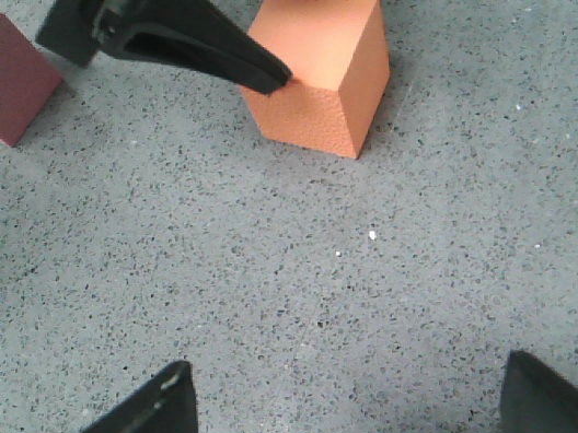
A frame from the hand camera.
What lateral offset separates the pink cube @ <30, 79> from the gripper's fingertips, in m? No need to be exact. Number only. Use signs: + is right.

-0.21

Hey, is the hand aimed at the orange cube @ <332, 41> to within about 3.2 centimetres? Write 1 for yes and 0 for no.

0

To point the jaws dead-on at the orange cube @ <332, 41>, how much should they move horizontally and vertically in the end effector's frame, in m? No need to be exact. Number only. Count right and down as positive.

-0.01, -0.07

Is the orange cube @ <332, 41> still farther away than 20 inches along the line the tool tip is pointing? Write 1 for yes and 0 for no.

0

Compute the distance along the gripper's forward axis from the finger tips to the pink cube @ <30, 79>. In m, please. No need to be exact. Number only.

0.26

